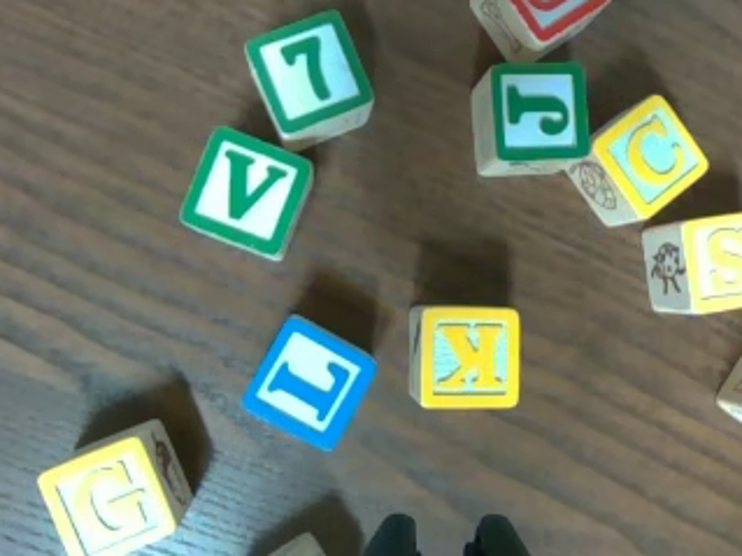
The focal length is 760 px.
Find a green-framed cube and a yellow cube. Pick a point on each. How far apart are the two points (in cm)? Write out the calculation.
Green-framed cube: at (254, 177), depth ≈ 21.7 cm
Yellow cube: at (466, 338), depth ≈ 22.7 cm
Offset across the image ≈ 7.7 cm
Depth offset = 22.7 - 21.7 = 1.0 cm
Total distance = √(offset across the image² + depth offset²) = √(7.7² + 1.0²) = 7.8 cm
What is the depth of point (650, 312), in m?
0.27
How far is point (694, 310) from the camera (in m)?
0.24
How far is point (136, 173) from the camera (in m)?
0.24
